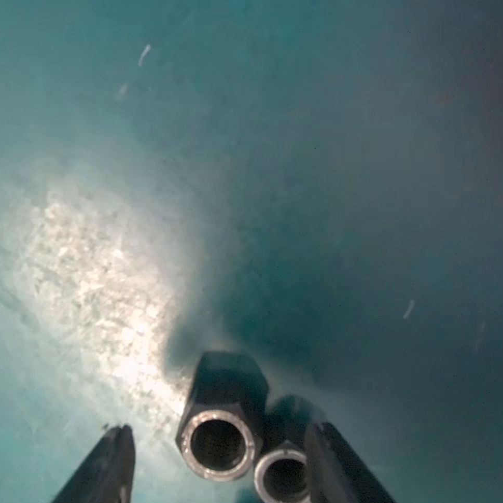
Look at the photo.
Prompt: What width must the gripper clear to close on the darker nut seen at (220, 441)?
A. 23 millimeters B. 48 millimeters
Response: A. 23 millimeters

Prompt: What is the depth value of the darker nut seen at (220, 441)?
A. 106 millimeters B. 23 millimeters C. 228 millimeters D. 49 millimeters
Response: A. 106 millimeters

